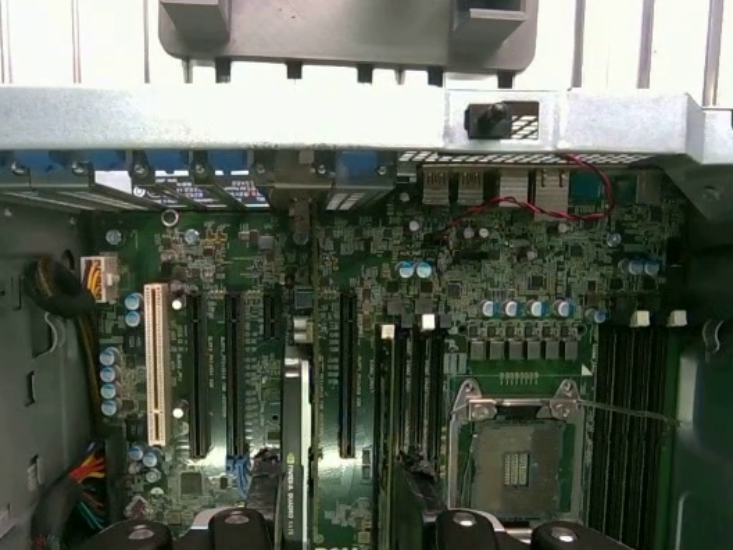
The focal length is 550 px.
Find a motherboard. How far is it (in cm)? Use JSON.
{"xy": [418, 328], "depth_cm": 29.6}
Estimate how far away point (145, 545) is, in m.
0.092
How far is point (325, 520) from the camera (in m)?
0.308
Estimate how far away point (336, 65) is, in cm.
30.5
